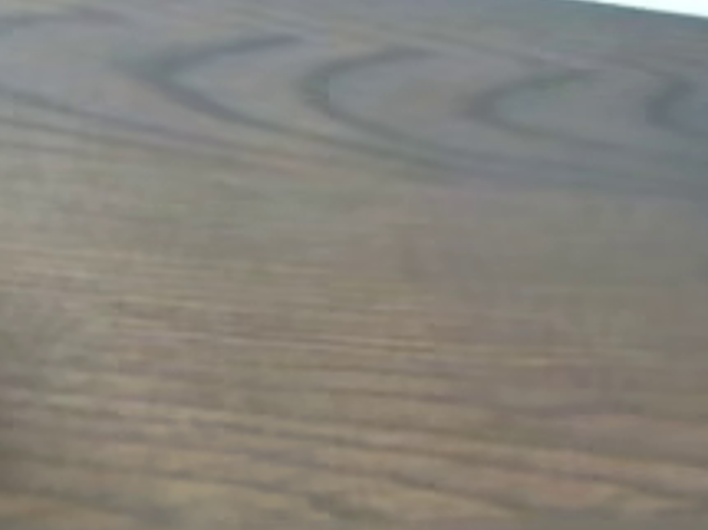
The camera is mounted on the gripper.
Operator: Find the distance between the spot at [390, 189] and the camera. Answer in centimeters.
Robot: 59.6 cm
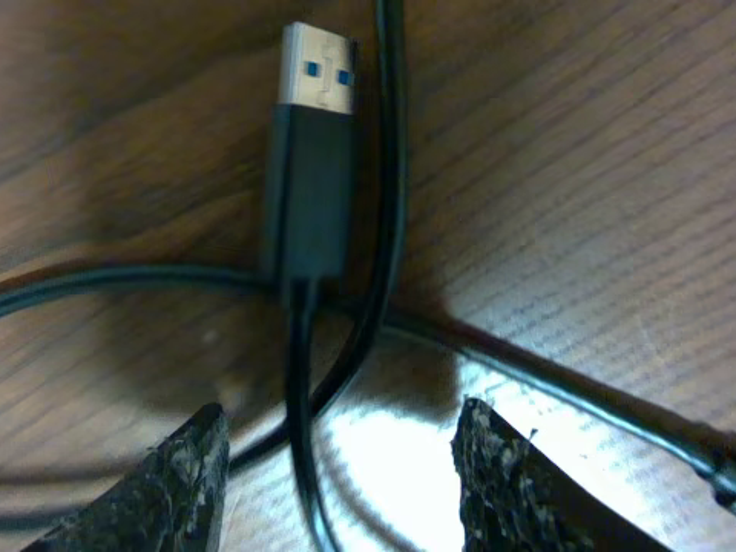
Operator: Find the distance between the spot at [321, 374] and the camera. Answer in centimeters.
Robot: 10.1 cm
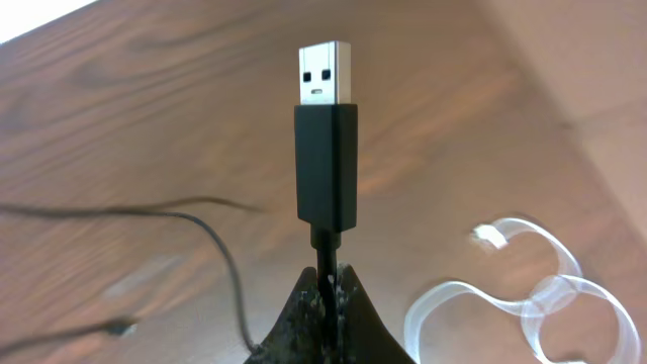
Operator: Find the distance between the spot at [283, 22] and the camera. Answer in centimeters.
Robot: 38.8 cm
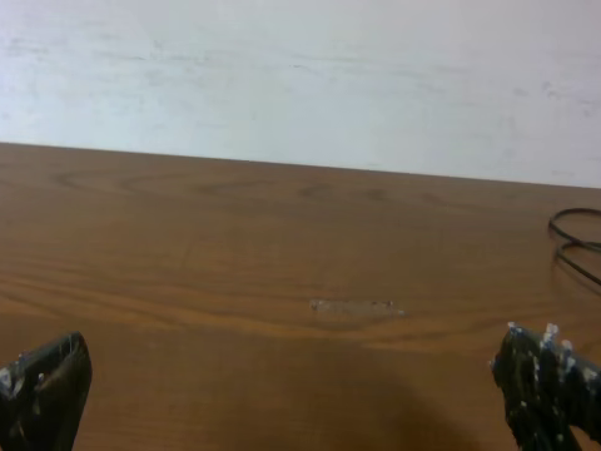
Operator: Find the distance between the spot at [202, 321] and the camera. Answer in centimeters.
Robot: 33.0 cm
